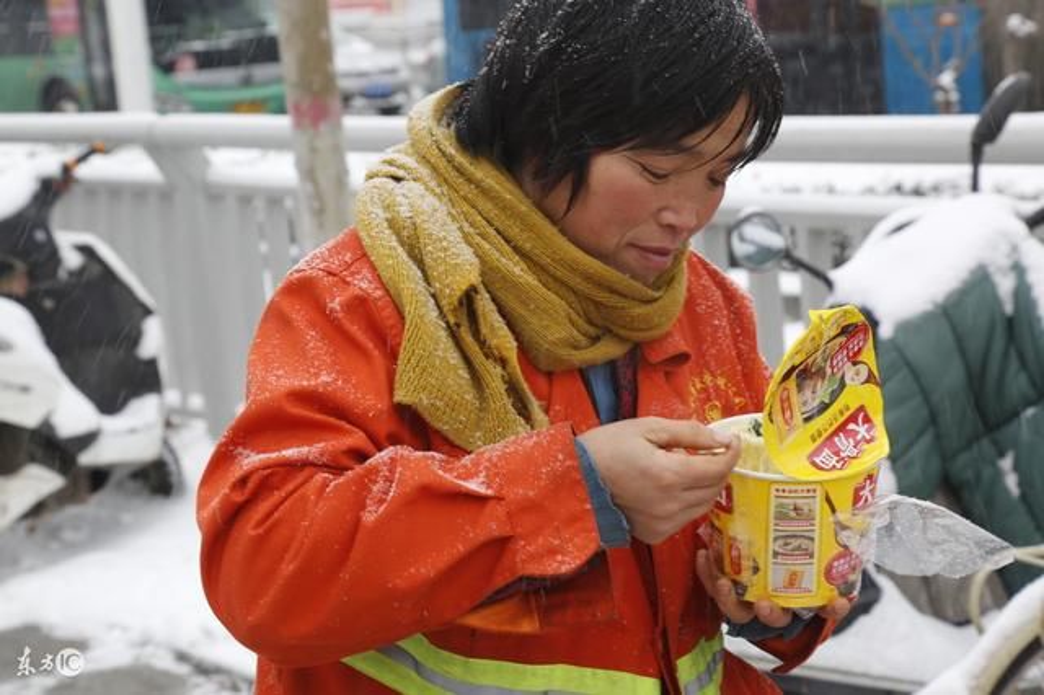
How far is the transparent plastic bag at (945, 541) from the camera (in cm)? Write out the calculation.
Endpoints: (868, 513), (1014, 560)
Physical size ≈ 18.2 cm
Size in pixels = √((1014 − 868)² + (560 − 513)²) = 153 px
Focal length ≈ 1430 px
Depth = focal length × physical size / size in pixels = 1430 × 18.2 / 153 = 170.1 cm
